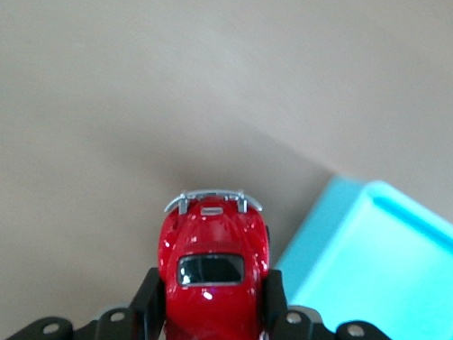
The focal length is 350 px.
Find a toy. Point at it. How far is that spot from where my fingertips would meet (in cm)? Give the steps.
Where the fingertips would meet: at (217, 289), depth: about 16.4 cm
Toy: at (213, 293), depth: about 12.2 cm
Ahead = object depth - fingertip depth = 12.2 - 16.4 = -4.2 cm
Right of the fingertips: about 0.2 cm
Down from the fingertips: about -1.4 cm
Distance = sqrt(ahead^2 + right^2 + down^2) = sqrt((-4.2)^2 + 0.2^2 + (-1.4)^2) = 4.4 cm
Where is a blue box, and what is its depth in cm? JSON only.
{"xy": [401, 278], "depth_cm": 38.4}
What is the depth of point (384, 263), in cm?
38.1
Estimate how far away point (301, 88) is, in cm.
35.2
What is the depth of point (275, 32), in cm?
34.4
